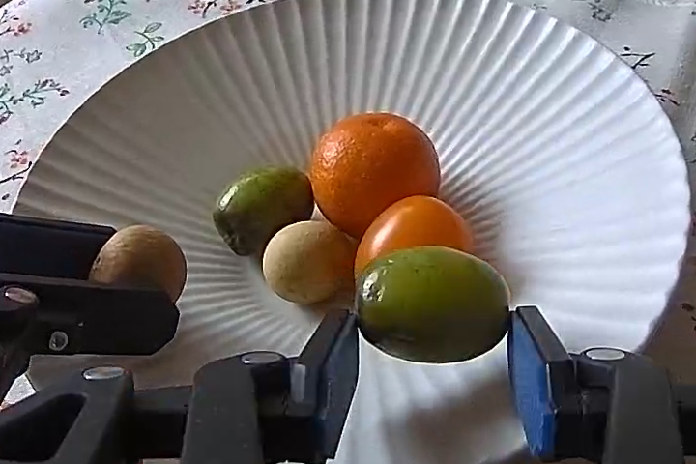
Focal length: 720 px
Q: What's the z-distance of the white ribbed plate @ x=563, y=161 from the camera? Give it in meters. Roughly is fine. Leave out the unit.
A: 0.23
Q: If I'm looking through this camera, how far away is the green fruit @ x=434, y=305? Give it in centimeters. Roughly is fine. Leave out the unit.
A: 14
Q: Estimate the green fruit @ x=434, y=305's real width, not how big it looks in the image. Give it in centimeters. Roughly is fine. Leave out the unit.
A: 3
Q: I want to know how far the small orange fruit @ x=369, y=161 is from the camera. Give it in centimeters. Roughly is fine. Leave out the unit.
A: 21
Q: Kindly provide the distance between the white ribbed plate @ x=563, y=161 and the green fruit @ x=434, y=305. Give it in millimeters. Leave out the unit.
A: 104
